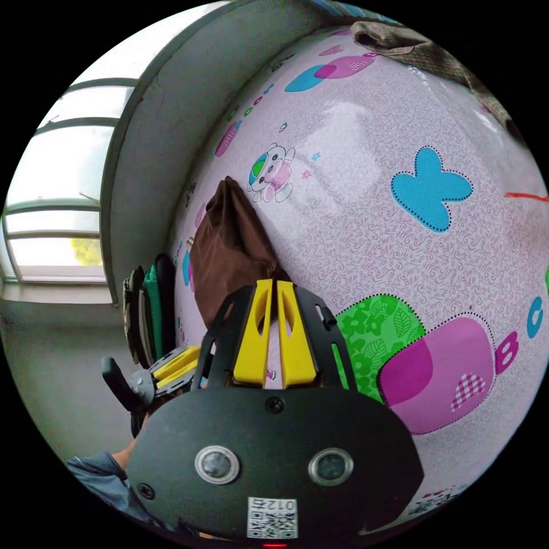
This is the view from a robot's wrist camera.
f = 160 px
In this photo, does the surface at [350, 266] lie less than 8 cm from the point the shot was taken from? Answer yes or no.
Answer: no
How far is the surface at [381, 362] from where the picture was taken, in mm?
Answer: About 154 mm.
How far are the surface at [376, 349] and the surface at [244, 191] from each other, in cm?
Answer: Close to 40.6 cm.
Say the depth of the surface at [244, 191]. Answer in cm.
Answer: About 35.4 cm from the camera.
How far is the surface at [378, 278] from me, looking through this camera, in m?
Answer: I'd say 0.166 m.
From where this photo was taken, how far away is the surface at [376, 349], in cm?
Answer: About 16.1 cm from the camera.
